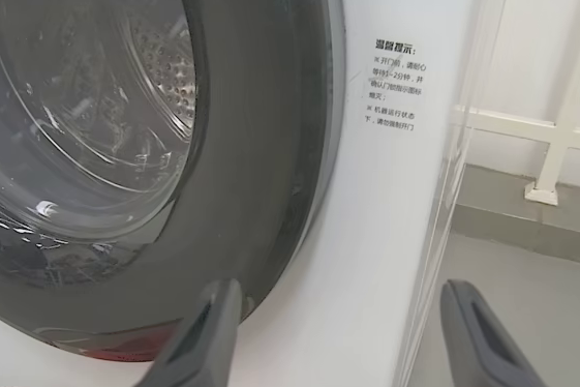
- width check, the printed notice @ (x=395, y=86) vs 6 centimeters: is it wider
Write 1 for yes and 0 for no.
- 0
- how big is the printed notice @ (x=395, y=86) lengthwise
- 4.6 centimeters
- Could you estimate how far the washing machine @ (x=143, y=37) is from the camera?
- 36.4 centimeters
